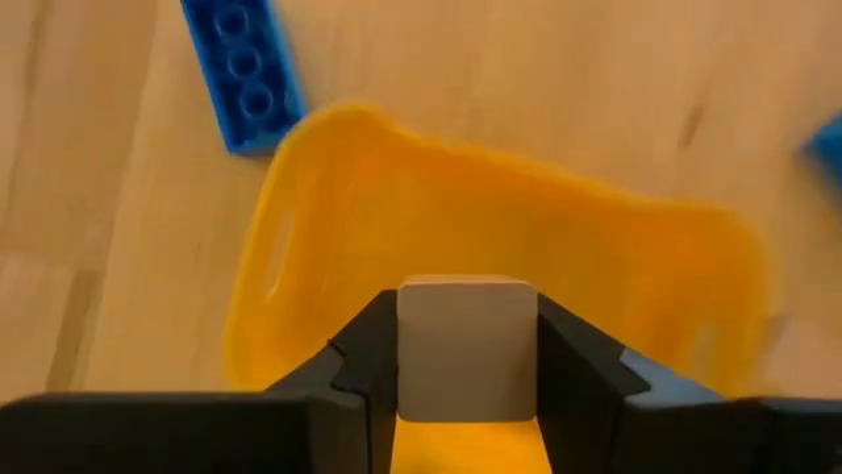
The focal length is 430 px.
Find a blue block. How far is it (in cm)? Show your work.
Position in the image: (234, 28)
Opposite edges: (207, 83), (290, 57)
Size in pixels = √((290 − 207)² + (83 − 57)²) = 87 px
Real size ≈ 3.3 cm
Distance = focal length × real size ÷ size in pixels = 430 × 3.3 ÷ 87 = 16.3 cm
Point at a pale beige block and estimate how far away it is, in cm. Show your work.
Position in the image: (466, 315)
Opposite edges: (467, 277), (467, 421)
Size in pixels = 421 − 277 = 144 px
Real size ≈ 3.0 cm
Distance = focal length × real size ÷ size in pixels = 430 × 3.0 ÷ 144 = 9.0 cm
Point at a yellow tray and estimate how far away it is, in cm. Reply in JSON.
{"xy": [390, 206], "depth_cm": 18.5}
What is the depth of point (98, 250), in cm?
18.4
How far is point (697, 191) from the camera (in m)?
0.190
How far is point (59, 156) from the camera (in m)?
0.183
